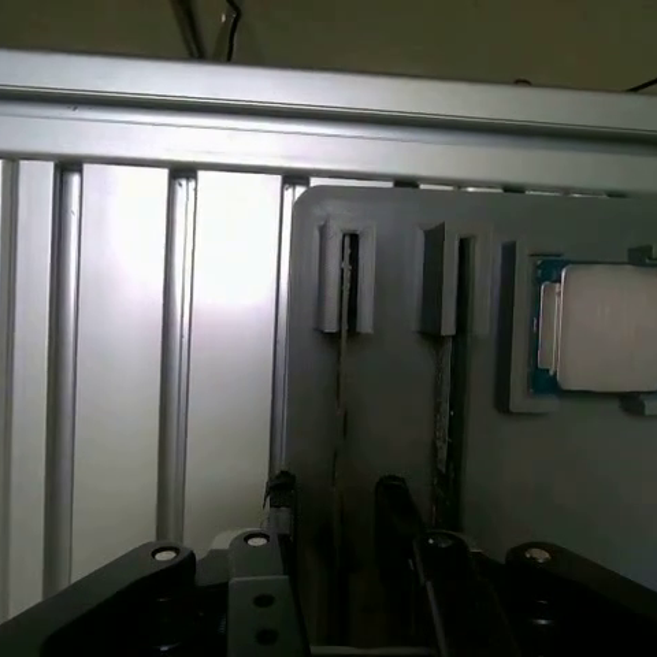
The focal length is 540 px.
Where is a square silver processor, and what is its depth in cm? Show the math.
Position in the image: (609, 336)
Edges: (606, 392), (612, 265)
Size in the image = sqrt((612 - 606)^2 + (392 - 265)^2) = 127 px
Actual size: about 4.2 cm
Depth = focal length * actual size / size in the image = 540 * 4.2 / 127 = 17.9 cm
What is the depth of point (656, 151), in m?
0.199
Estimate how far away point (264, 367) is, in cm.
19.1
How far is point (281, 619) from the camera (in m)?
0.081
